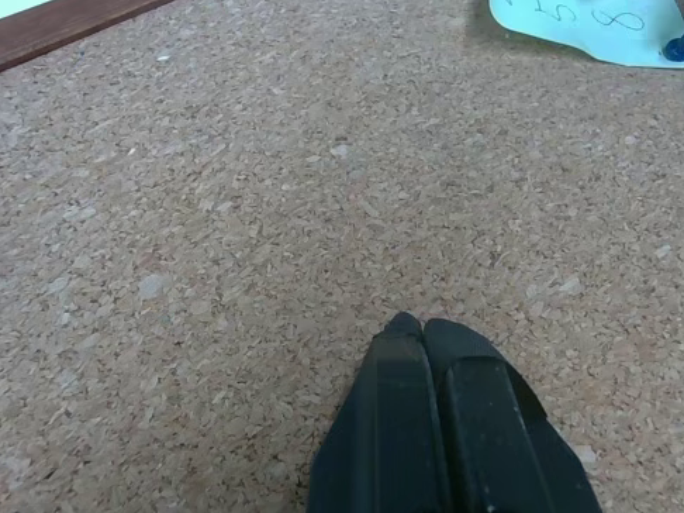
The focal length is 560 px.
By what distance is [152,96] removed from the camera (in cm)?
14.5

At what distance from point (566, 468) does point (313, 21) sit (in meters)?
0.144

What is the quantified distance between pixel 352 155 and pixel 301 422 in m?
0.066

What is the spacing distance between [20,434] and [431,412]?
0.071 m

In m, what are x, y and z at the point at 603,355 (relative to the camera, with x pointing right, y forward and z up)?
(0.051, 0.104, -0.019)

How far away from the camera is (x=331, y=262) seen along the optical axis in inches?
4.56

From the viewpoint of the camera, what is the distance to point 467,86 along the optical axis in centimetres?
15.1

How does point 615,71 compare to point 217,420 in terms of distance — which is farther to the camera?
point 615,71

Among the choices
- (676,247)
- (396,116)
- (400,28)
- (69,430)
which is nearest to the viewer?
(69,430)

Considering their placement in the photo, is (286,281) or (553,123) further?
(553,123)

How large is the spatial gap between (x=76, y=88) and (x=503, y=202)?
0.110 metres

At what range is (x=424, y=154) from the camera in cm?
13.5

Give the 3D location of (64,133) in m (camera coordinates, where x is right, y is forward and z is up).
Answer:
(-0.065, 0.137, 0.029)

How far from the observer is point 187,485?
8.9cm

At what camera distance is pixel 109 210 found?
123mm

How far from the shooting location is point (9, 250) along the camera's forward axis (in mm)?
116

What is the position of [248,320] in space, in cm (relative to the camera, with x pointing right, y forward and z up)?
(-1.8, 10.7, -1.2)

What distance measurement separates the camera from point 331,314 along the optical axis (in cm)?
10.8

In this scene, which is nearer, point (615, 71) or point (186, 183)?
point (186, 183)

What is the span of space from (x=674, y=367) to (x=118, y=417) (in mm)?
103

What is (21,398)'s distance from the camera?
3.84 inches

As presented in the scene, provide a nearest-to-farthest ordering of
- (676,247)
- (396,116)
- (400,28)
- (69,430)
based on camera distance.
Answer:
(69,430) → (676,247) → (396,116) → (400,28)
